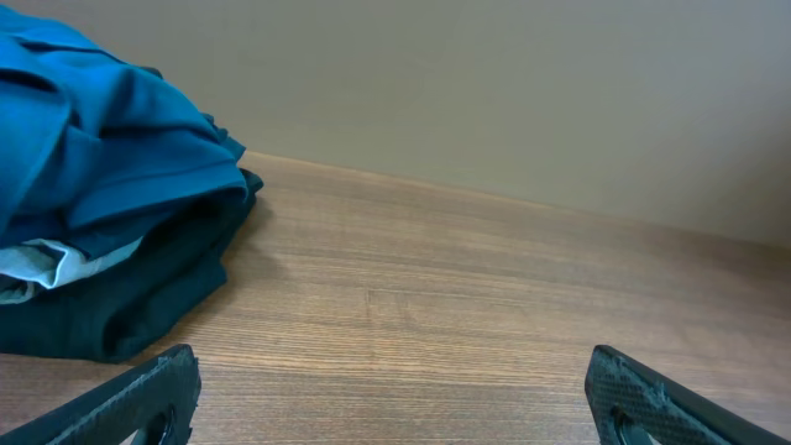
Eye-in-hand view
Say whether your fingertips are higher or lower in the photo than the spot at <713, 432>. Higher.
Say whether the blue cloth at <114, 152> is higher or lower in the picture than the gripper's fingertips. Higher.
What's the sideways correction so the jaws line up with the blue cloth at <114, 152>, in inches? Left: 6.9 inches.
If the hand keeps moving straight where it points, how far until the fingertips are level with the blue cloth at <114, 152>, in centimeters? 17.0 centimeters.
